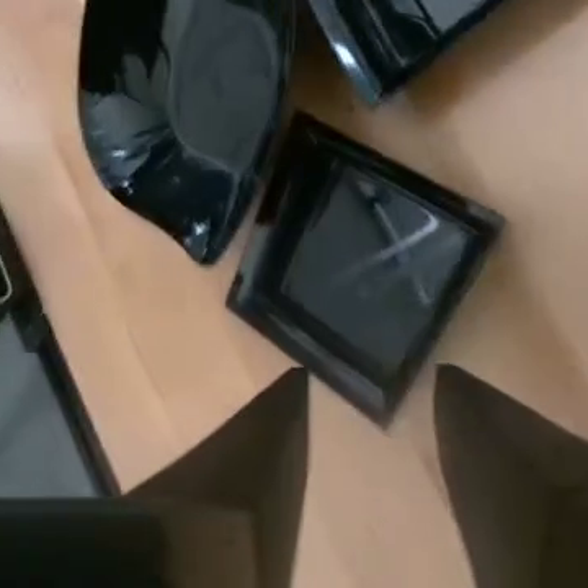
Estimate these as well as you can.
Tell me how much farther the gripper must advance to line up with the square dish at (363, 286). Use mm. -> I'd say 38 millimeters.
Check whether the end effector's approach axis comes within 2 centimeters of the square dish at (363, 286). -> Yes.
